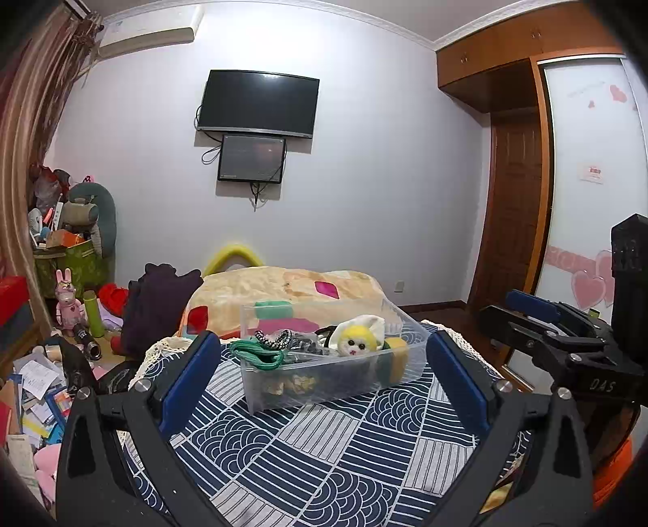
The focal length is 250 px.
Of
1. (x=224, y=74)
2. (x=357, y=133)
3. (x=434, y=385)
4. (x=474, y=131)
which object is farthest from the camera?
(x=474, y=131)

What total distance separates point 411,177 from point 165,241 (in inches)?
72.88

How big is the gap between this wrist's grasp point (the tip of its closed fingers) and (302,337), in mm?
186

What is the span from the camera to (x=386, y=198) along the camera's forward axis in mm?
1777

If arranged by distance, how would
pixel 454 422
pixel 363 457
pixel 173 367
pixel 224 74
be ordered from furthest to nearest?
pixel 224 74
pixel 454 422
pixel 363 457
pixel 173 367

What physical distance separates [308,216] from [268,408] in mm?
1468

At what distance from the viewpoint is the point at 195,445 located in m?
0.188

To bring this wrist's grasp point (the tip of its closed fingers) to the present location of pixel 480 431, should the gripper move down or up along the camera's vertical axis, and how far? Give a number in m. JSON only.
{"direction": "down", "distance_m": 0.020}

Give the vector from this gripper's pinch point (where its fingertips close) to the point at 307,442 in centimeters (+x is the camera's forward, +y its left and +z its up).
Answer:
(9.1, 1.9, -16.3)

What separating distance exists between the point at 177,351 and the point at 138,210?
144.9 centimetres

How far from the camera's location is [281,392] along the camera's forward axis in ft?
0.838

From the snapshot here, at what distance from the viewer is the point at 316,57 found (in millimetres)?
1330

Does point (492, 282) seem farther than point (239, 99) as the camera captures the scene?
Yes

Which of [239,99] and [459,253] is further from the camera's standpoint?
[459,253]

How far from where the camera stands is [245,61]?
1211 mm

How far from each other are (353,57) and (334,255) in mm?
1534

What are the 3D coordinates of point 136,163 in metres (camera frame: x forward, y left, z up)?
(1.192, 1.231, 0.645)

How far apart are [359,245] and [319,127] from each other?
89.1cm

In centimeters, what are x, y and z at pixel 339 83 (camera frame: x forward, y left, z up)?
(143.4, -10.6, 126.2)

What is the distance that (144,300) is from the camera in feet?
2.046

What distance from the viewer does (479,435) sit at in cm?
5.4

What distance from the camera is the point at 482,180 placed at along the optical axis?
6.583ft

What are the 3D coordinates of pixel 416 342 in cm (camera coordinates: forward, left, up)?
(34.7, -14.0, -12.2)

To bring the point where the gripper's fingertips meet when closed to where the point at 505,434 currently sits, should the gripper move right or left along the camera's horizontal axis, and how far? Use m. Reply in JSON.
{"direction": "right", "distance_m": 0.051}

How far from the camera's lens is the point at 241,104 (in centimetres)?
125.0

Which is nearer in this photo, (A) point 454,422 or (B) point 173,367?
(B) point 173,367

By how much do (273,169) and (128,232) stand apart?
42.72 inches
